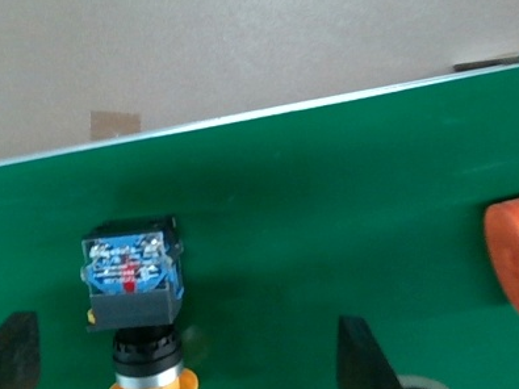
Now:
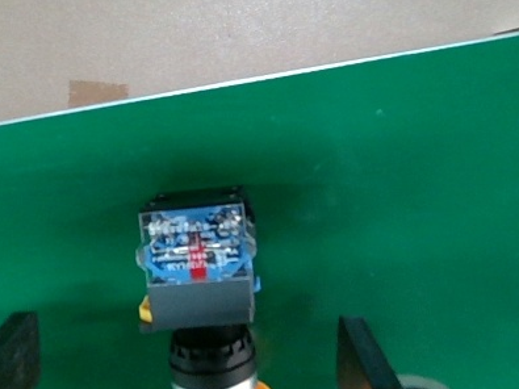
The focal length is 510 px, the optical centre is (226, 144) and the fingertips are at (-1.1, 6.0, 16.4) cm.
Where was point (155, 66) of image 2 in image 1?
[163, 98]
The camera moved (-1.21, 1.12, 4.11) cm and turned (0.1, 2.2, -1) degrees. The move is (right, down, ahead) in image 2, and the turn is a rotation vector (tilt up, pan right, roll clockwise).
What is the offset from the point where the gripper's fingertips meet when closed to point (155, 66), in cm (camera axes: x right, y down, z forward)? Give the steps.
In image 1: (163, 98)
Lens distortion: small
Without the rotation = (163, 98) rotated by (-0.1, -2.2, 1) degrees = (144, 97)
Disparity in y = 97 - 66 = 31 px
Pixels from centre = 97 - 144 = -47 px
Depth = (focal length × move down - pixels from centre × move ahead) / disparity = (510 × 1.12 - (-47) × 4.11) / 31 = (571.2 - (-193.17)) / 31 = 764.37 / 31 = 24.7 cm
Right of the camera = (x - centre x) × depth / focal length = (155 - 226) × 24.7 / 510 = -3.4 cm
Down from the camera = (y - centre y) × depth / focal length = (66 - 144) × 24.7 / 510 = -3.8 cm
Offset = (right, down, depth) - fingertips = (-3.4, -3.8, 24.7) - (-1.1, 6.0, 16.4) = (-2.3, -9.8, 8.3) cm
Between the fingers? no
